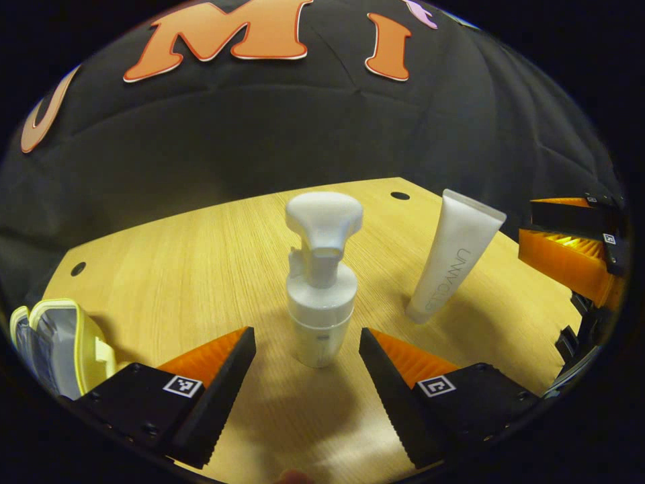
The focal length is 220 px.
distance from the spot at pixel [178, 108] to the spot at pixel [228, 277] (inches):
15
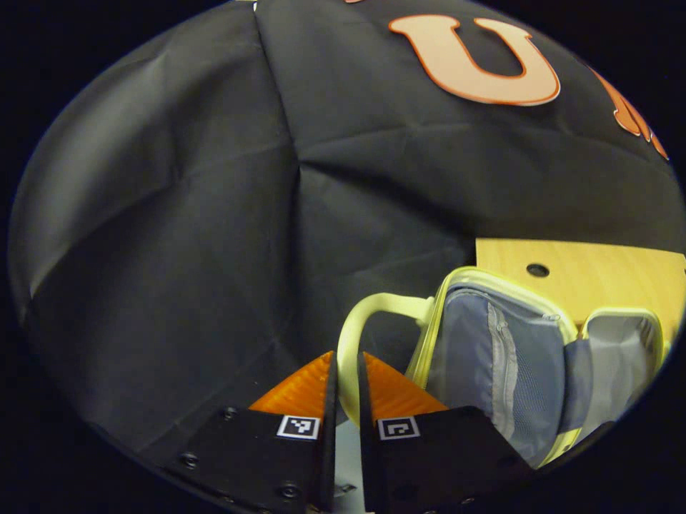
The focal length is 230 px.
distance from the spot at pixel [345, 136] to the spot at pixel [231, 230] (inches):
14
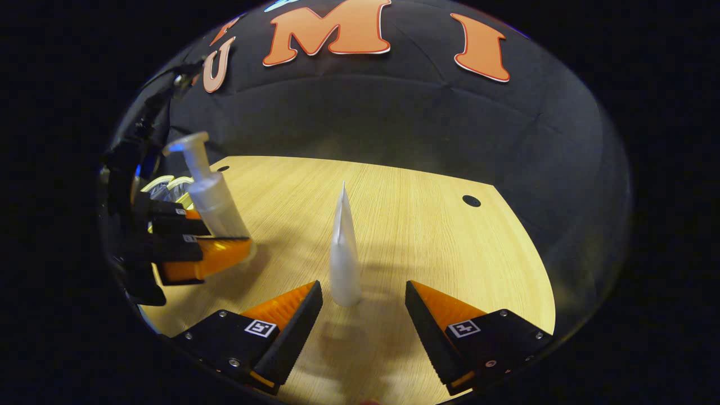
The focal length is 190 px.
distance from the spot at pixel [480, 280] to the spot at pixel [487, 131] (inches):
16
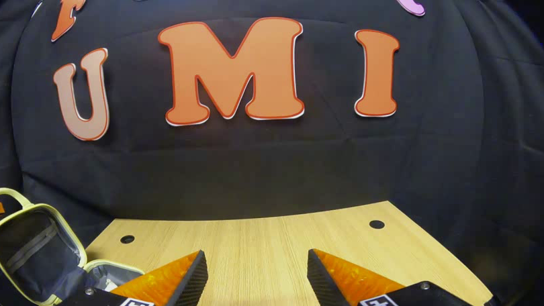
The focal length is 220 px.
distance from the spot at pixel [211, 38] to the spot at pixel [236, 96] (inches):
7
